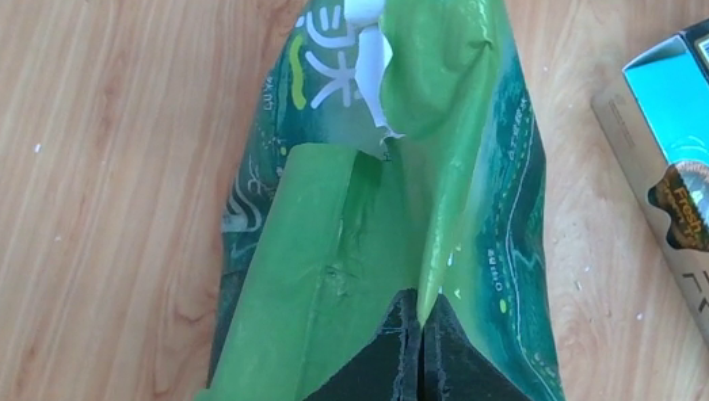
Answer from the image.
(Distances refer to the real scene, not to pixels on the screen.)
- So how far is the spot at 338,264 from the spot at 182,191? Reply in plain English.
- Taking depth into account, the spot at 338,264 and the spot at 182,191 are 190 mm apart.
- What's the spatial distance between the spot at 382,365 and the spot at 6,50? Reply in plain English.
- The direct distance between the spot at 382,365 and the spot at 6,50 works out to 343 mm.
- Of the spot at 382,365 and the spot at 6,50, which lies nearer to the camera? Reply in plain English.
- Of the spot at 382,365 and the spot at 6,50, the lower depth value goes to the spot at 382,365.
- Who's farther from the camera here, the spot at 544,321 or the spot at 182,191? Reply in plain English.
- Measured from the camera, the farther of the spot at 544,321 and the spot at 182,191 is the spot at 182,191.
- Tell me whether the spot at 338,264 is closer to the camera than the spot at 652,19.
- Yes.
